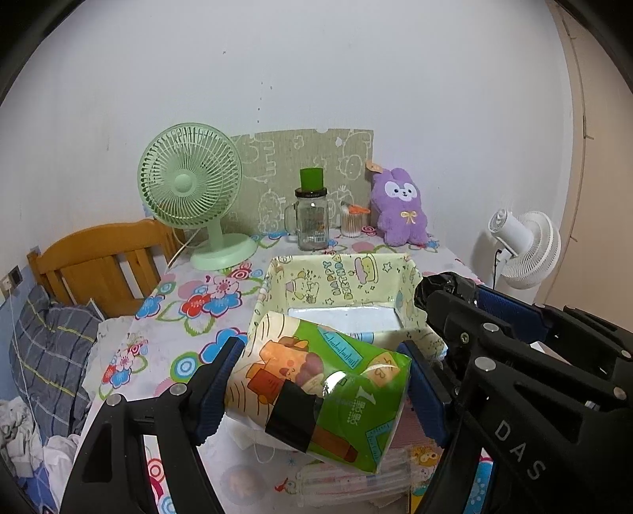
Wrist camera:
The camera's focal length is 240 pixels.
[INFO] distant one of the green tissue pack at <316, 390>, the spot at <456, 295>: The spot at <456, 295>.
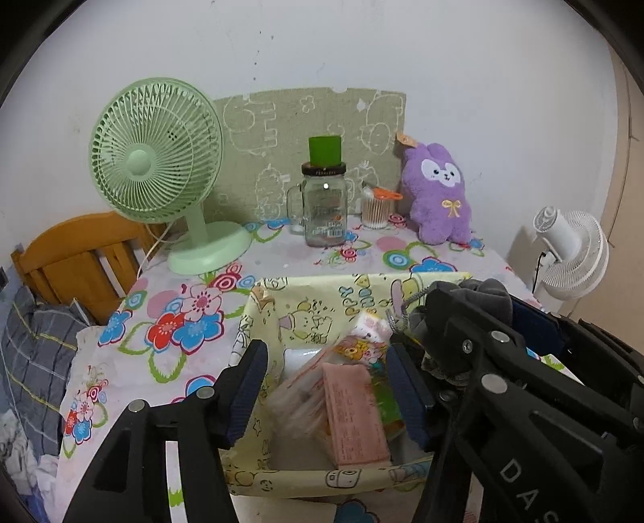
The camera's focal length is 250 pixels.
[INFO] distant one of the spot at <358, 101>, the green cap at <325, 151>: The spot at <358, 101>.
